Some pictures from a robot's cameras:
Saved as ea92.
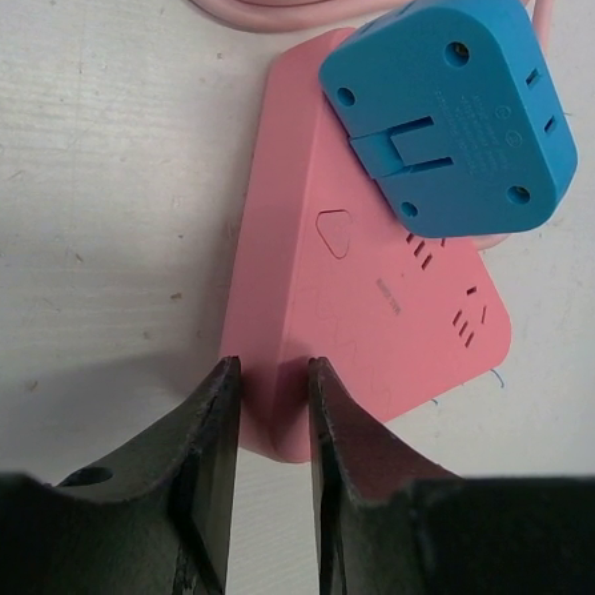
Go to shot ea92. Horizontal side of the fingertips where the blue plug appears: right
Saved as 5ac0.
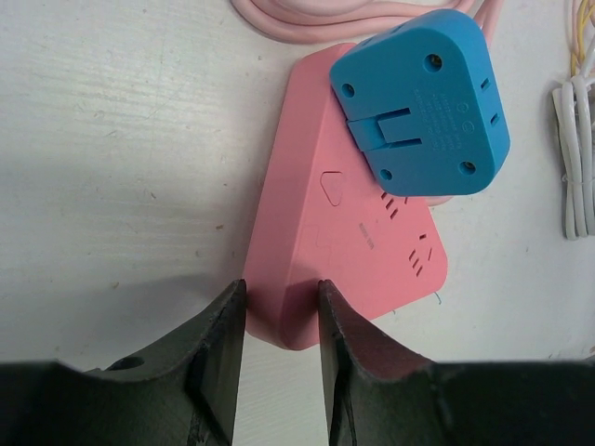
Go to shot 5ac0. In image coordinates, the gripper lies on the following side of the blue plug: left.
